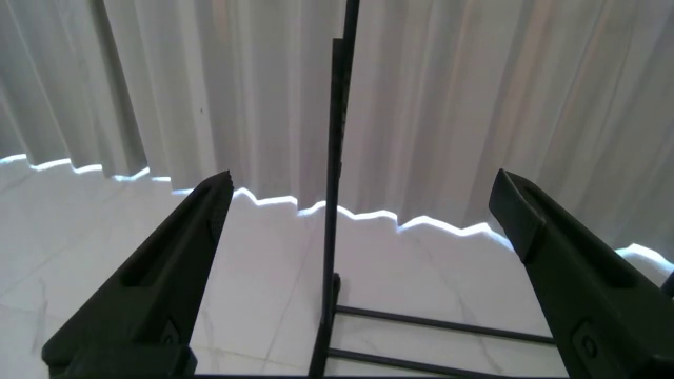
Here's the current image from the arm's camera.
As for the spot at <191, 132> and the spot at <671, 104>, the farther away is the spot at <191, 132>.
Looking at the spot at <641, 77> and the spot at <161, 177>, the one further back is the spot at <161, 177>.
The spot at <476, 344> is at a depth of 36.4 in.
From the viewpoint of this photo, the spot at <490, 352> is 35.8 in away.
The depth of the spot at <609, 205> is 48.3 in.
